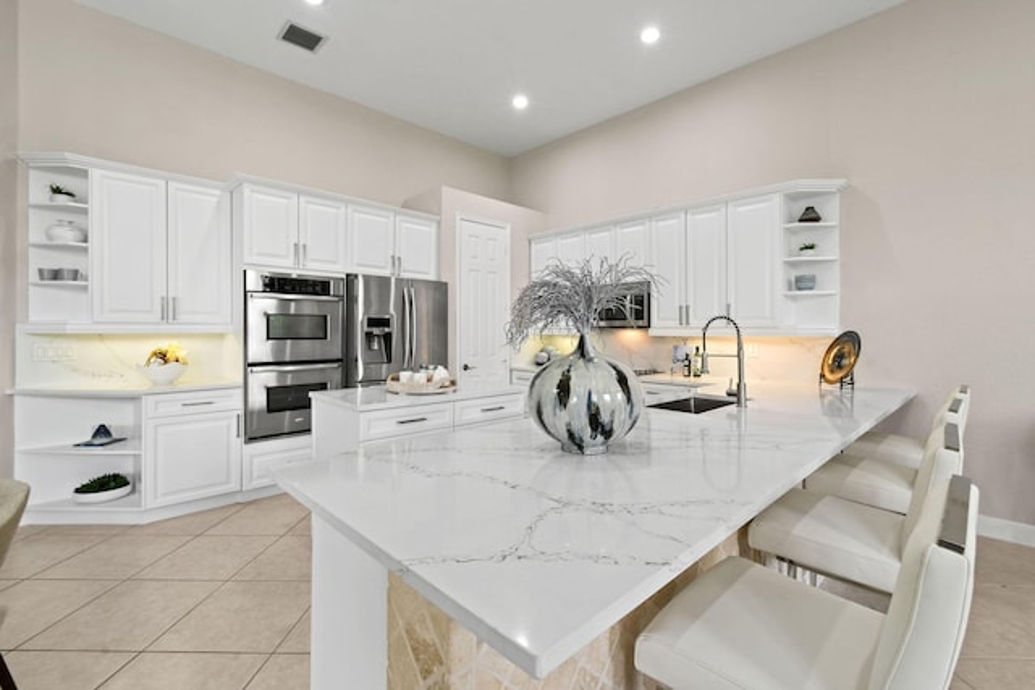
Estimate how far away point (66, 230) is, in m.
3.144
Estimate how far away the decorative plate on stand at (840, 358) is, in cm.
300.2
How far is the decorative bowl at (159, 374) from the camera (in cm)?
336.7
